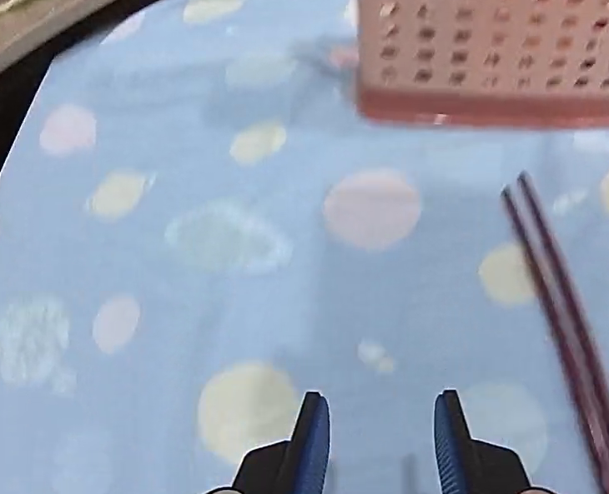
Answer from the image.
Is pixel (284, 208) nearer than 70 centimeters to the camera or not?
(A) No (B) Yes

B

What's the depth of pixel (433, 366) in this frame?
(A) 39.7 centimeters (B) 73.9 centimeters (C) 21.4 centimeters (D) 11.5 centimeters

C

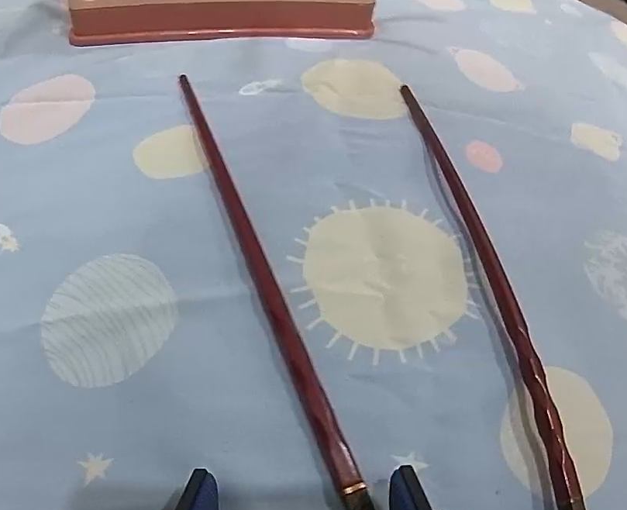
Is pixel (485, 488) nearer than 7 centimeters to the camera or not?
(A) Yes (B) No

B

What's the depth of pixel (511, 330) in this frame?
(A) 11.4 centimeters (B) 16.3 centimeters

B

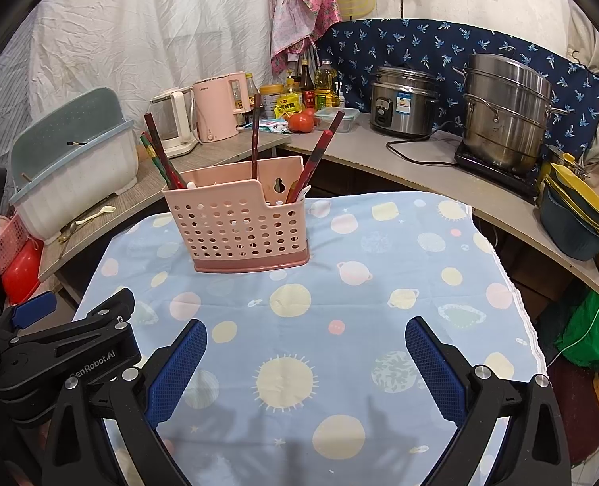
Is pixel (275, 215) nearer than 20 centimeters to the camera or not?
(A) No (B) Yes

A

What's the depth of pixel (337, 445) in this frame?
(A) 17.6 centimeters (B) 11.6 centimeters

A

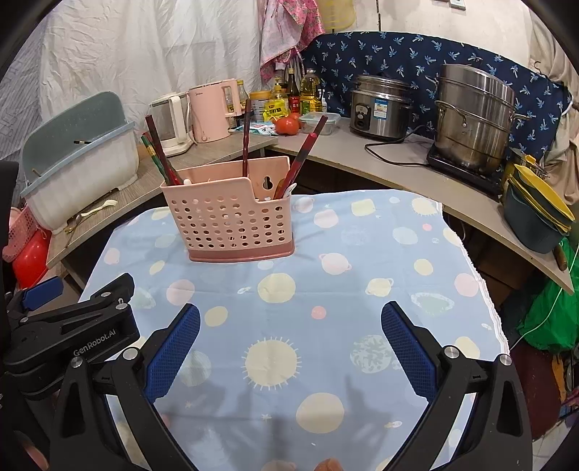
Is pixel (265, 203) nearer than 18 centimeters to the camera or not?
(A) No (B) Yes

A

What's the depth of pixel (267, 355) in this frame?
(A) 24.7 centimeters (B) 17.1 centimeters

A

